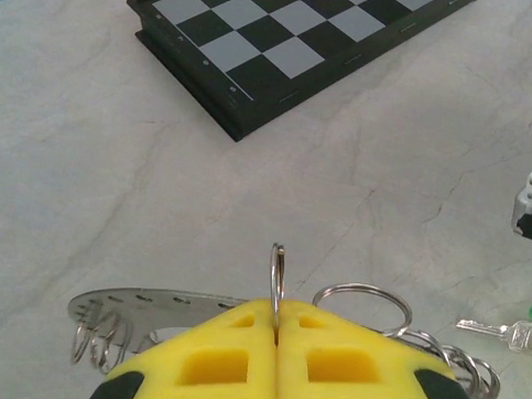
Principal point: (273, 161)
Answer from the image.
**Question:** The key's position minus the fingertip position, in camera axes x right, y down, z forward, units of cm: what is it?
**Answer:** (16.9, 8.3, 19.6)

